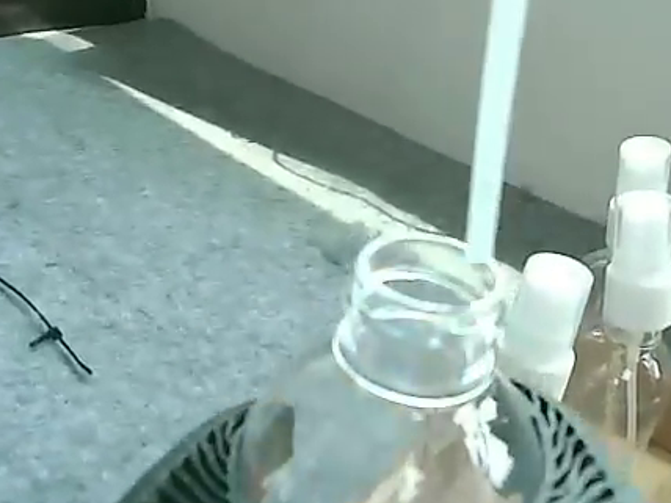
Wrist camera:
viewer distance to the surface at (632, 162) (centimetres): 24
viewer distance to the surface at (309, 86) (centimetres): 64
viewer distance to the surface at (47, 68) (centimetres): 62
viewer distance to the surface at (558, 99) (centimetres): 48
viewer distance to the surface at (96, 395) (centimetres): 32
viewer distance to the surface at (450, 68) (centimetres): 53
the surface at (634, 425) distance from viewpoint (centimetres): 24
